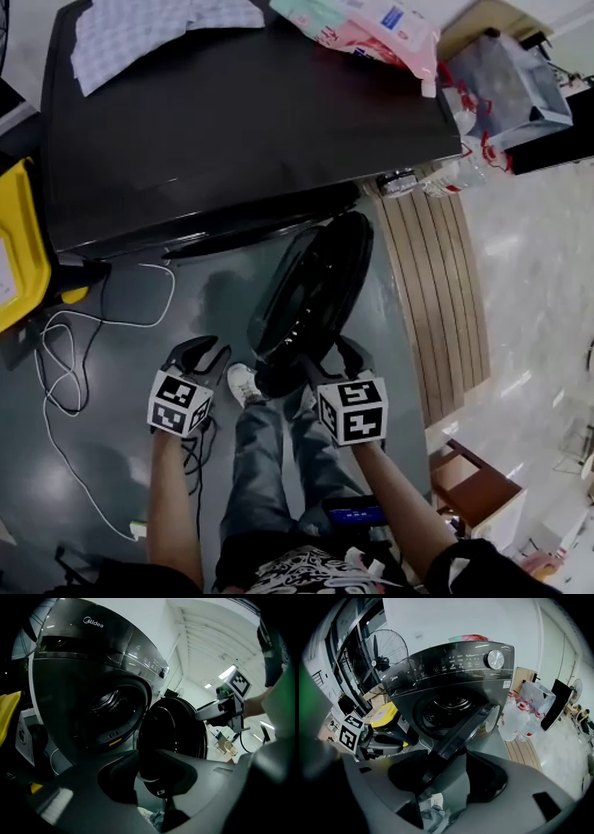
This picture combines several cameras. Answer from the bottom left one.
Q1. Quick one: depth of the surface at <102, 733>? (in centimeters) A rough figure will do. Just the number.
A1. 36

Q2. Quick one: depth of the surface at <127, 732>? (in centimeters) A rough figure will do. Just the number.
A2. 49

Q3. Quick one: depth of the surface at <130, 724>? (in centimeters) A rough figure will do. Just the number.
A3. 51

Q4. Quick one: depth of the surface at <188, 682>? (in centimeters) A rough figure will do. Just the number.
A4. 433

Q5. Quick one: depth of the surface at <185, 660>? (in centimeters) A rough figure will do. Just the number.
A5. 263

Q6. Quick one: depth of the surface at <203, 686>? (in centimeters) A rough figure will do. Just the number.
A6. 386

